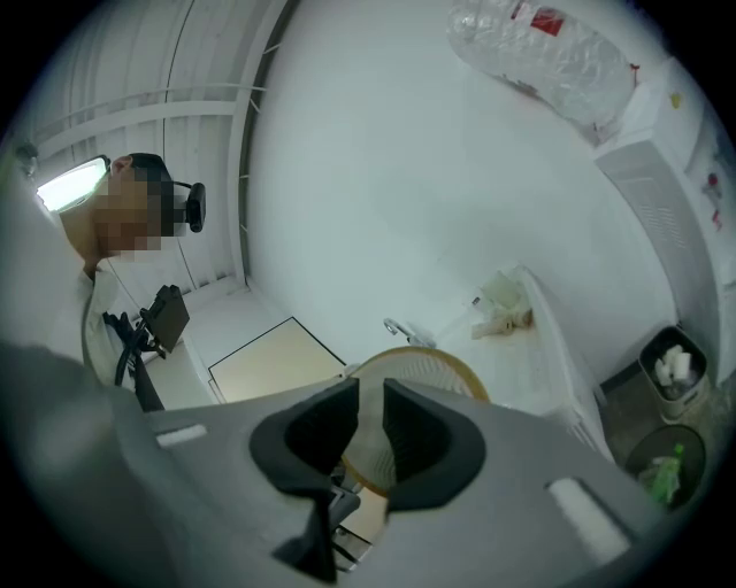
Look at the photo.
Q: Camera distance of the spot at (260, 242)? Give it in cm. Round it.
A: 142 cm.
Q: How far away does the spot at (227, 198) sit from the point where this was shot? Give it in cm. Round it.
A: 119 cm.
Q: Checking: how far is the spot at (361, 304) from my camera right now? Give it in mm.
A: 960 mm.
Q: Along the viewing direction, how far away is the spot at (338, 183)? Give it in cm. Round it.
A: 72 cm.
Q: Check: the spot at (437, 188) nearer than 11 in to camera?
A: No.
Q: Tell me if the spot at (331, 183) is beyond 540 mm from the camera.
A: Yes.
